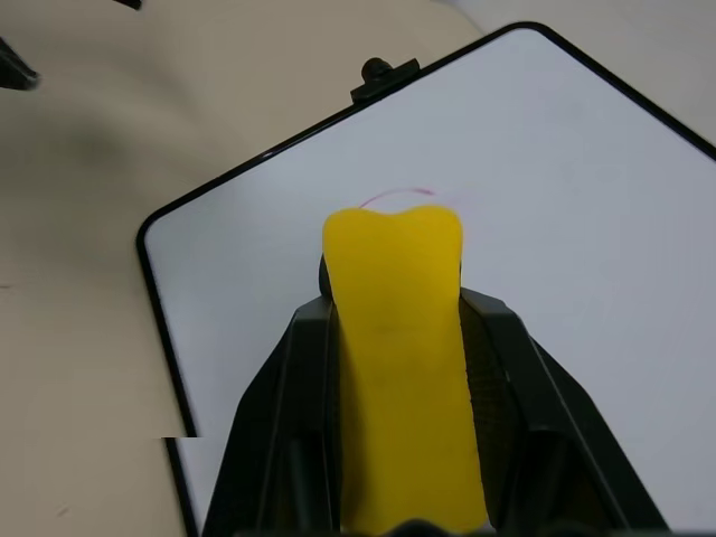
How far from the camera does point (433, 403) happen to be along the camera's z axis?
84 millimetres

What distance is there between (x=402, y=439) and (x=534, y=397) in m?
0.028

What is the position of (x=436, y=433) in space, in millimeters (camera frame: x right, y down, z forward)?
(16, 31, 82)

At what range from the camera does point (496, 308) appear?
3.44 inches

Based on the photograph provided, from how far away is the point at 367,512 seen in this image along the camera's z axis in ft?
0.263

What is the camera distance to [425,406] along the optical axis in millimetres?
84

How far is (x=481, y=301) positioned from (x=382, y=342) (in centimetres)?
2.2

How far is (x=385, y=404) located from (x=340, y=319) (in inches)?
0.73

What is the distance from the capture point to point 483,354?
78 mm

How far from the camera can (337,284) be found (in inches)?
3.59

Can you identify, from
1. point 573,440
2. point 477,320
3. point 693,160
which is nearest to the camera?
point 573,440

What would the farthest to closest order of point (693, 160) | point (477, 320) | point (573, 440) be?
point (693, 160)
point (477, 320)
point (573, 440)

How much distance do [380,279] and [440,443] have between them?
0.110 feet

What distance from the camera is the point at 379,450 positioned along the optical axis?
0.082 m

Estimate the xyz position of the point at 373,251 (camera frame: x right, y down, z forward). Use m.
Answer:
(0.004, -0.004, 0.094)

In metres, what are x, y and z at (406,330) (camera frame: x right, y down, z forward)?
(0.011, 0.012, 0.088)

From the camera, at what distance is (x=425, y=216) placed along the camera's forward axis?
10.1cm

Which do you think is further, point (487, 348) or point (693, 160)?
point (693, 160)

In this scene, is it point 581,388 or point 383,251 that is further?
point 383,251

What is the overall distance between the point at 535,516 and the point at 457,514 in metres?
0.017

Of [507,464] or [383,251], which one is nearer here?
[507,464]

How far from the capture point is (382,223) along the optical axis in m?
0.098
